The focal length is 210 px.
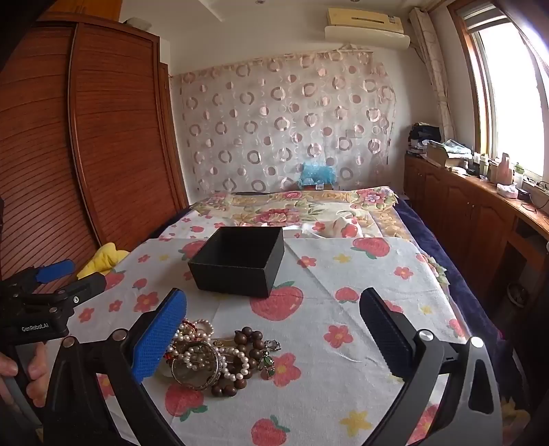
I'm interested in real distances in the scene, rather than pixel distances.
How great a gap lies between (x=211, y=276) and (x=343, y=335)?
20.4 centimetres

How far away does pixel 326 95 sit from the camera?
1681 mm

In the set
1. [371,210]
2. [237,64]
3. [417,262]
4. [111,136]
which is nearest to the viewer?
[417,262]

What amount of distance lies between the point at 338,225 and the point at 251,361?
764 millimetres

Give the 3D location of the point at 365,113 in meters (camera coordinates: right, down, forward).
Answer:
(0.888, -1.148, 1.674)

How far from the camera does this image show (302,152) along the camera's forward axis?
2.01 meters

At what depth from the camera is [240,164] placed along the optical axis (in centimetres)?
212.9

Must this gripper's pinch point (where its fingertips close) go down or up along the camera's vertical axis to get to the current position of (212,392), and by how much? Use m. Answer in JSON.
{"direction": "down", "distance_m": 0.131}

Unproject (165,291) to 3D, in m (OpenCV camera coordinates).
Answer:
(-0.192, 0.106, 0.330)

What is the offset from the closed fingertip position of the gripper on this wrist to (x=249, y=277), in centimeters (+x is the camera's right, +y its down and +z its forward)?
(-3.5, 2.7, 15.7)

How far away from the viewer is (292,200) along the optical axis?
141.0cm

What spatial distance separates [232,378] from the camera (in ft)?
0.57

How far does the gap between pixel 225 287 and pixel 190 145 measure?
2.22m

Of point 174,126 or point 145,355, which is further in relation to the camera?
point 174,126

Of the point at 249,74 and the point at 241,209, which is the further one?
the point at 249,74

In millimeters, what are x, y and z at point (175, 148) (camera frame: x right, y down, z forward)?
(-1076, -915, 2008)

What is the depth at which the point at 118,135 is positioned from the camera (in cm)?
79.1

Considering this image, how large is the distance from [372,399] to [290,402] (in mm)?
84

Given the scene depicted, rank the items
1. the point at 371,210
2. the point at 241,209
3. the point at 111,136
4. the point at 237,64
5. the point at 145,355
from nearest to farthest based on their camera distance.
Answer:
the point at 145,355 → the point at 111,136 → the point at 371,210 → the point at 241,209 → the point at 237,64

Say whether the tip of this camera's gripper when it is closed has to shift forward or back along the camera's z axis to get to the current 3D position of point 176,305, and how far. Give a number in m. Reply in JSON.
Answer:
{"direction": "back", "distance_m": 0.036}

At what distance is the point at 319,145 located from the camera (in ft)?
6.41

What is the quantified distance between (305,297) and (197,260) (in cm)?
18.1

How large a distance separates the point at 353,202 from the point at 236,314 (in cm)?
119.4

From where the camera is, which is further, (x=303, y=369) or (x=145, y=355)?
(x=303, y=369)

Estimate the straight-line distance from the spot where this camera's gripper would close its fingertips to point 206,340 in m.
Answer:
0.15

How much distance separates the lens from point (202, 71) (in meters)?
1.67

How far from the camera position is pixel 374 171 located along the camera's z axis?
192.1 cm
